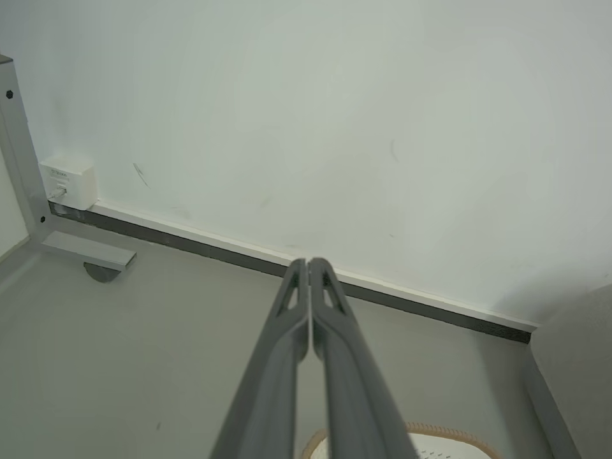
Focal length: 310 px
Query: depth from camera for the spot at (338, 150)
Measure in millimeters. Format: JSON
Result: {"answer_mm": 561}
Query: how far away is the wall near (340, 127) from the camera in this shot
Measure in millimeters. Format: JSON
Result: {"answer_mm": 540}
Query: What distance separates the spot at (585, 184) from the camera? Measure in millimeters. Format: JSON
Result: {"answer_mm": 546}
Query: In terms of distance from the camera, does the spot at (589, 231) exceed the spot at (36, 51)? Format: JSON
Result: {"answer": true}
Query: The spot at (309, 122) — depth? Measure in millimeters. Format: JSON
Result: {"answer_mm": 540}
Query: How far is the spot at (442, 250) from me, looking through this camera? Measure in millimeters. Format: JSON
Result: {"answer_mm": 657}
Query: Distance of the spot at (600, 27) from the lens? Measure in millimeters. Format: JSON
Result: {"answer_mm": 424}
